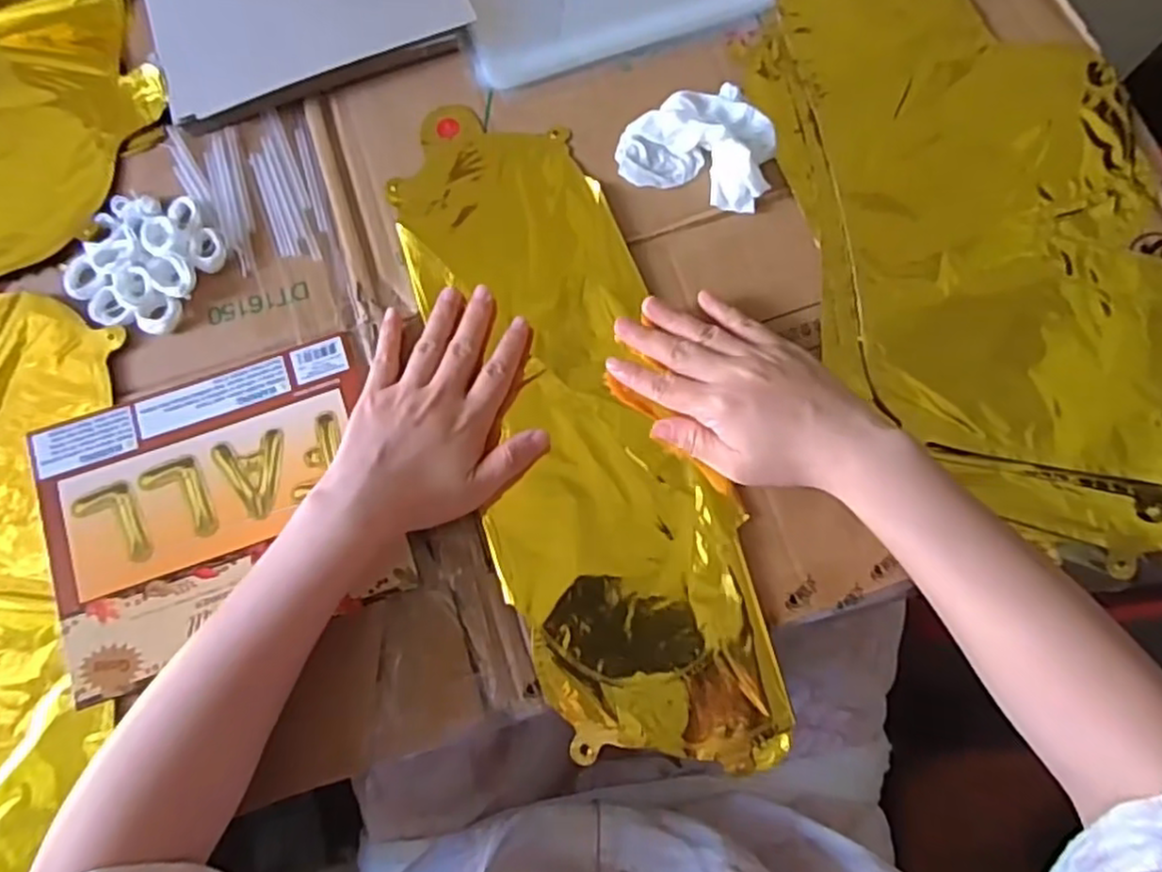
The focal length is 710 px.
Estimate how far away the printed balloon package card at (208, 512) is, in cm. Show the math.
Endpoints: (34, 481), (366, 373)
True size ≈ 20.0 cm
Size in the image = √((366 − 34)² + (481 − 373)²) = 349 px
Distance from the camera = focal length × true size ÷ size in the image = 710 × 20.0 ÷ 349 = 40.7 cm
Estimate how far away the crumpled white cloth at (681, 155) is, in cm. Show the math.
Endpoints: (615, 148), (776, 148)
True size ≈ 10.1 cm
Size in the image = 776 − 615 = 161 px
Distance from the camera = focal length × true size ÷ size in the image = 710 × 10.1 ÷ 161 = 44.5 cm
